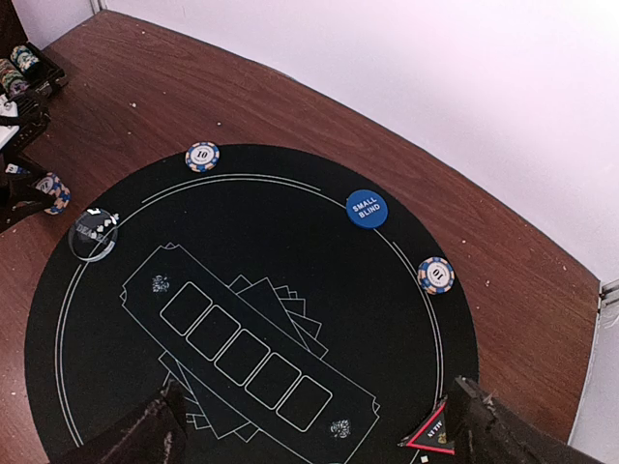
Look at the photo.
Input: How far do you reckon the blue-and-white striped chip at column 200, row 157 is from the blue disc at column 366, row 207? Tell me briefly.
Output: 7.8 inches
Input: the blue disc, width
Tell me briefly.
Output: The blue disc: about 1.9 inches.
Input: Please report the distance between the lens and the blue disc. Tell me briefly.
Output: Looks like 14.4 inches.
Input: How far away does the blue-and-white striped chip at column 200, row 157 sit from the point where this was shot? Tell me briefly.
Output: Depth: 14.2 inches.
